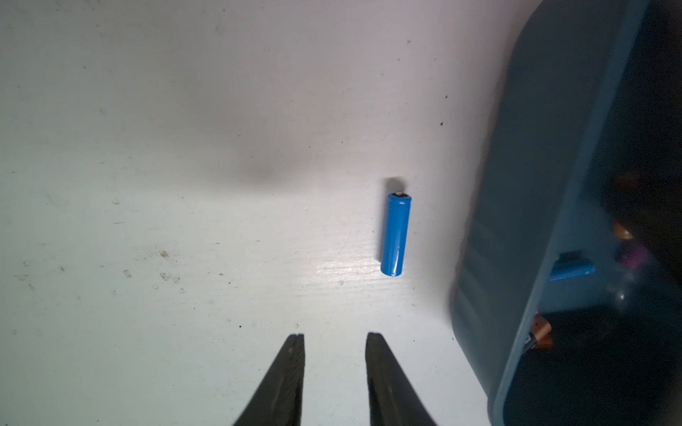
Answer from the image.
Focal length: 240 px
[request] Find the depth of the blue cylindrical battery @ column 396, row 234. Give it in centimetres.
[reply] 14.1 cm
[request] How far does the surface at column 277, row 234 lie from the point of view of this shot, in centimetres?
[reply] 14.8 cm
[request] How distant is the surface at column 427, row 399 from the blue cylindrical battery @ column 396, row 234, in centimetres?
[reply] 16.1 cm
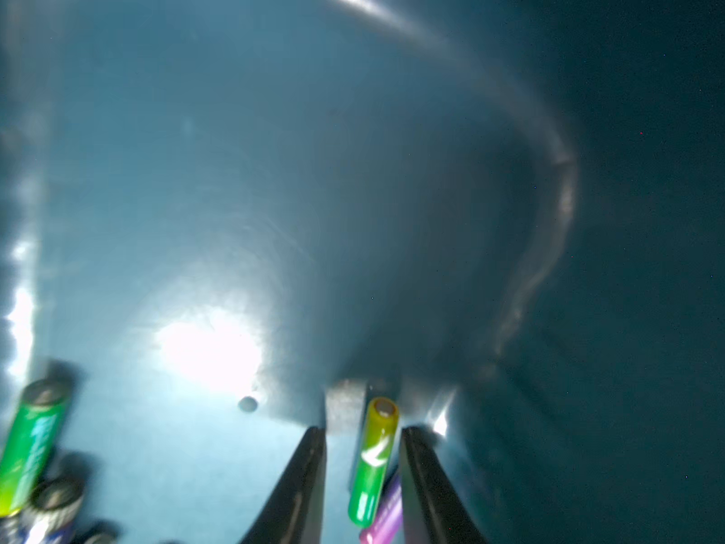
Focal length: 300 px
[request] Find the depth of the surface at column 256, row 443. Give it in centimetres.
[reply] 10.3 cm
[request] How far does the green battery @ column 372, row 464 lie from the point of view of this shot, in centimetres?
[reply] 9.7 cm
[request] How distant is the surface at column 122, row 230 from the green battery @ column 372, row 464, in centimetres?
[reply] 9.6 cm
